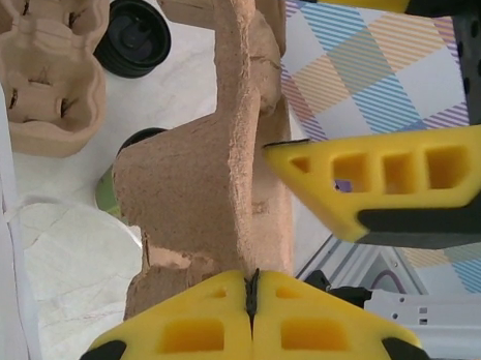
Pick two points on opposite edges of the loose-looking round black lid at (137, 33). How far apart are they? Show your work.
Physical size ≈ 9.6 cm
Endpoints: (124, 76), (147, 4)
Size in the image = √((147 - 124)² + (76 - 4)²) = 76 px
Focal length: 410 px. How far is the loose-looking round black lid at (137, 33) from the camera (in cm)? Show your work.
Distance from the camera = focal length · physical size / size in the image = 410 · 9.6 / 76 = 51.8 cm
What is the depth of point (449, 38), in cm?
58.6
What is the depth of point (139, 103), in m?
0.525
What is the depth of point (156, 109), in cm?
54.0
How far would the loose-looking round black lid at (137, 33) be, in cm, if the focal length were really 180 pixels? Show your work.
Distance from the camera = focal length · physical size / size in the image = 180 · 9.6 / 76 = 22.7 cm
